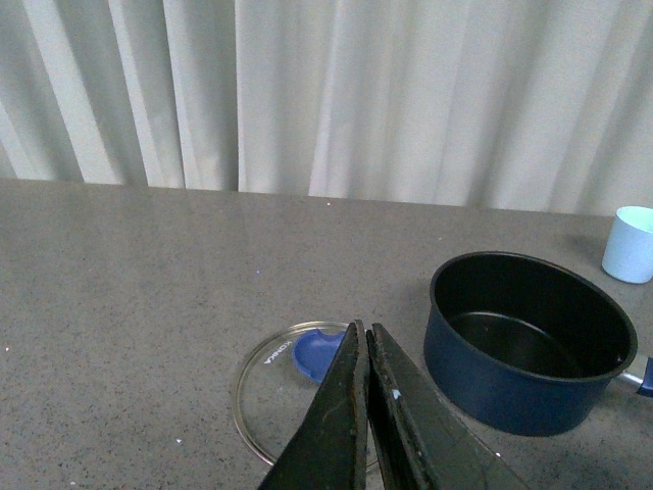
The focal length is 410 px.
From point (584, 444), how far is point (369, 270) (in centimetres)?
29.7

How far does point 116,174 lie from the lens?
2.494 ft

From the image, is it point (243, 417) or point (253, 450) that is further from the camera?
point (243, 417)

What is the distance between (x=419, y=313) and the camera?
475mm

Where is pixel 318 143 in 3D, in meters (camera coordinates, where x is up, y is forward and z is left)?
(0.179, 0.677, 0.011)

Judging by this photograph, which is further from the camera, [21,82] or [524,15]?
[21,82]

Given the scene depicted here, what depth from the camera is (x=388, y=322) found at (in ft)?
1.51

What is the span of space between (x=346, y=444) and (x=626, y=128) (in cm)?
78.3

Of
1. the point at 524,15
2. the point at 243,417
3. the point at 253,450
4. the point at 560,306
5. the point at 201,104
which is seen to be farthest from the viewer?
the point at 201,104

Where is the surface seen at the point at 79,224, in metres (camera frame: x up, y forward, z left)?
(0.044, 0.655, 0.399)

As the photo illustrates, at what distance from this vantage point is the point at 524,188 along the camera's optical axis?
2.276 feet

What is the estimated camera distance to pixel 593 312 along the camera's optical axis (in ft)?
1.26

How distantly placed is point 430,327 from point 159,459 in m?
0.26

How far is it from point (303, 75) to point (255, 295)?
0.36 m

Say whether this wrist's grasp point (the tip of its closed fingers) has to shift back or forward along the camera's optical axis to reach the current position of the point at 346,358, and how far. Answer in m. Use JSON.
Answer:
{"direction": "back", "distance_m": 0.019}

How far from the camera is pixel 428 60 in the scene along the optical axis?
595mm

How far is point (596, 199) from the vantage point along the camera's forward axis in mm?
714

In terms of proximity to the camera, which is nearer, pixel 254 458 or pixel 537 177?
pixel 254 458

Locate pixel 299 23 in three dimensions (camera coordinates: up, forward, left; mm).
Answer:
(337, 601, 39)

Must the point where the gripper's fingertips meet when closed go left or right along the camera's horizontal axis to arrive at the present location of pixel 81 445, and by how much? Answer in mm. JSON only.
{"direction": "left", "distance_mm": 208}

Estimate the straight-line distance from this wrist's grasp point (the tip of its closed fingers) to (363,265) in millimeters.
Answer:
458

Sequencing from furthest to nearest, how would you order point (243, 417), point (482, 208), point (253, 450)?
point (482, 208) > point (243, 417) > point (253, 450)

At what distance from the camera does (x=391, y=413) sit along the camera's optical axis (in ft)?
0.24

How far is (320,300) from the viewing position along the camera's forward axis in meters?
0.49

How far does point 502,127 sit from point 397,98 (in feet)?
0.59

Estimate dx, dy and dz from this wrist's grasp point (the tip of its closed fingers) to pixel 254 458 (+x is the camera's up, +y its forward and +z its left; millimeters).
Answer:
(-143, 219, 65)

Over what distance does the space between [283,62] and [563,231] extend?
20.53 inches
